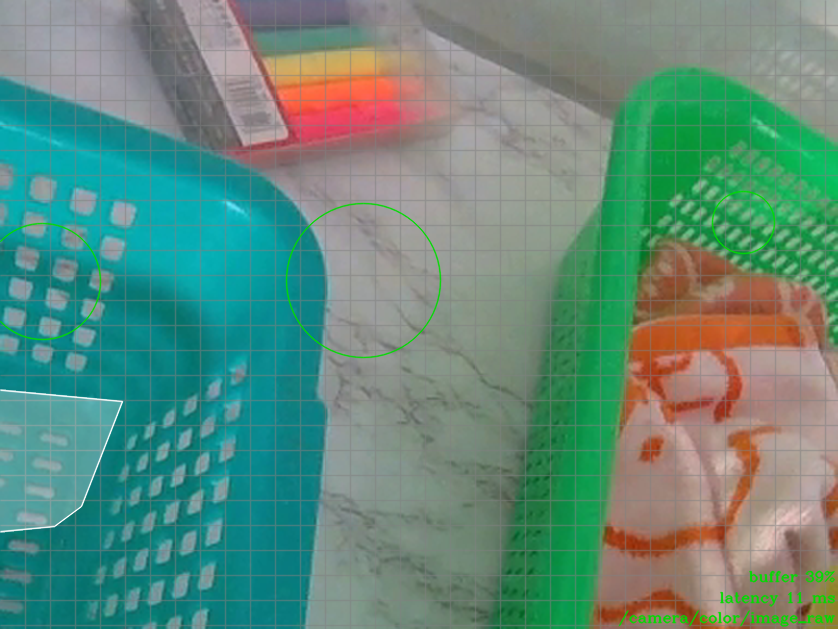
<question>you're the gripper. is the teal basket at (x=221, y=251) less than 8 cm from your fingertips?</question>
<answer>no</answer>
